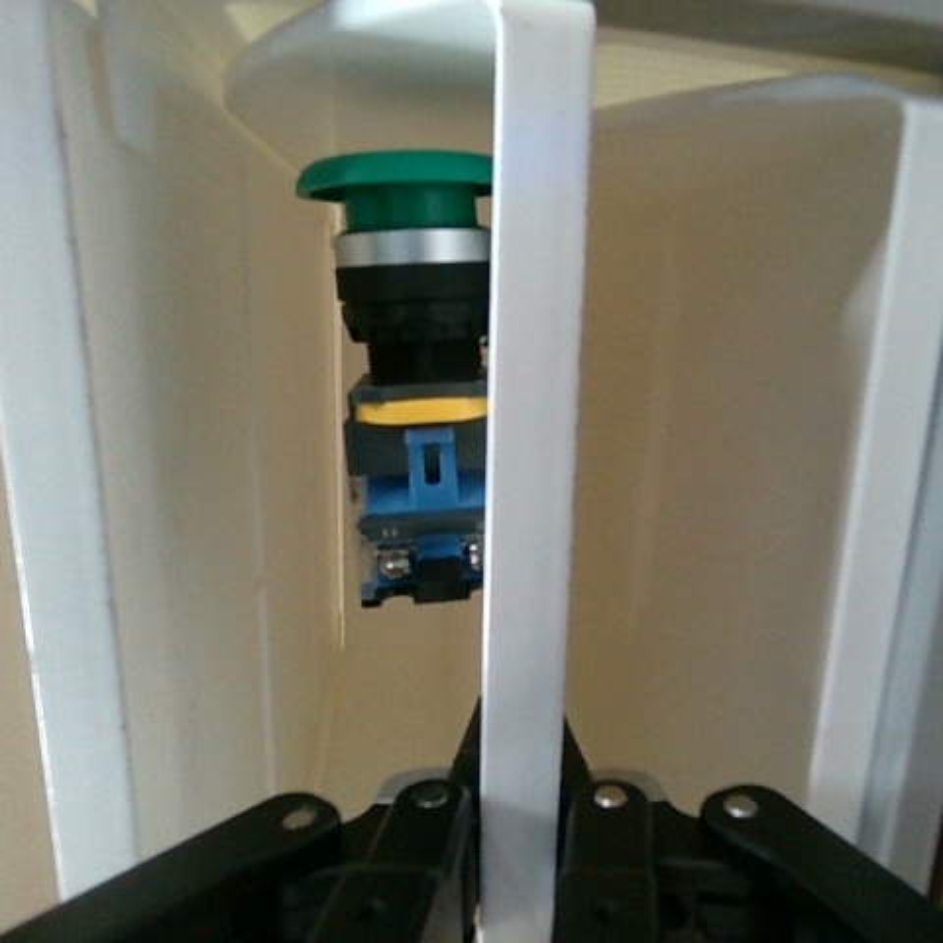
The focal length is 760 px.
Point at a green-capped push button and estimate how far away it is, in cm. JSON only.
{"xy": [384, 187], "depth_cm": 13.0}
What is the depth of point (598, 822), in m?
0.112
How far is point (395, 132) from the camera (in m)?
0.135
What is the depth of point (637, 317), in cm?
25.0
